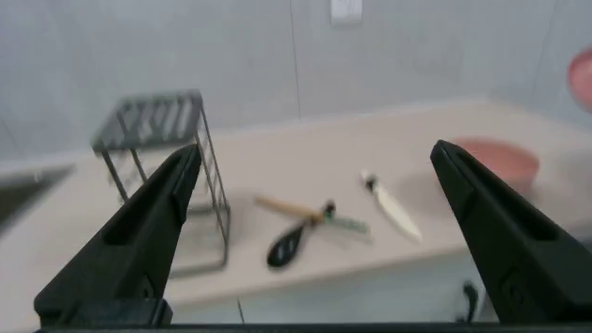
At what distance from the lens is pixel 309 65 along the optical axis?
0.87 meters

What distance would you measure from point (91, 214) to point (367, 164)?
556mm

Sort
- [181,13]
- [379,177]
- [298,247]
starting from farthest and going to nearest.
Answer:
[181,13] → [379,177] → [298,247]

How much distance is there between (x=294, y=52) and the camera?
2.792 ft

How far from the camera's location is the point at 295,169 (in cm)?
67.1

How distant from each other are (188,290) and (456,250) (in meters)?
0.36

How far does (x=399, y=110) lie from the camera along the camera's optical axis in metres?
0.97

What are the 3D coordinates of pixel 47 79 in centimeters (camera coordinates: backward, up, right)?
(-79.7, 22.6, -64.4)

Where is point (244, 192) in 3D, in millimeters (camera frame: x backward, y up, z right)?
(-603, -51, -101)

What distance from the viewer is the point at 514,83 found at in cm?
101.0

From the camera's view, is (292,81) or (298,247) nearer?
(298,247)

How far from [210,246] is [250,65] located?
0.56m

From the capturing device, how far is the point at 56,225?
1.844 ft

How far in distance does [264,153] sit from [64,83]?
564 mm

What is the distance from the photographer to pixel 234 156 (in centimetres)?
76.5

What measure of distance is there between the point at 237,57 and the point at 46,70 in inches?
19.13

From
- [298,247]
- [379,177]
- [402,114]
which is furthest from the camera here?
[402,114]

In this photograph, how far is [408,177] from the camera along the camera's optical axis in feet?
1.96

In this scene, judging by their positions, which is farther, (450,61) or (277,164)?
(450,61)

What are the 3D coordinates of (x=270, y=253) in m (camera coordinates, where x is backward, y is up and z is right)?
(-0.416, -0.118, -0.035)

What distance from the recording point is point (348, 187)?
22.88 inches

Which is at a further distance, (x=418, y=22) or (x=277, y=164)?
(x=418, y=22)
